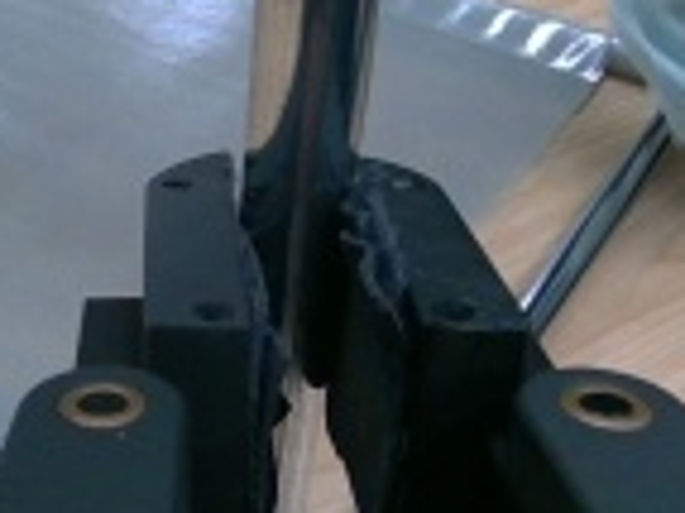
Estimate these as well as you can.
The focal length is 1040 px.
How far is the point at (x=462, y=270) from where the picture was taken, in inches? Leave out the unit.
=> 3.5
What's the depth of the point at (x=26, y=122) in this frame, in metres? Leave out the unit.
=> 0.281
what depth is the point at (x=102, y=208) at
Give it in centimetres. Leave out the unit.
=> 25.6
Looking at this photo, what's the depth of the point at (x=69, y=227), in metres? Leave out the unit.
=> 0.247
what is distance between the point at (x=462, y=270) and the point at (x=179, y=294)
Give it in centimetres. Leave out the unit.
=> 2.4
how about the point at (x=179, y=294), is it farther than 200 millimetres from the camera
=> no
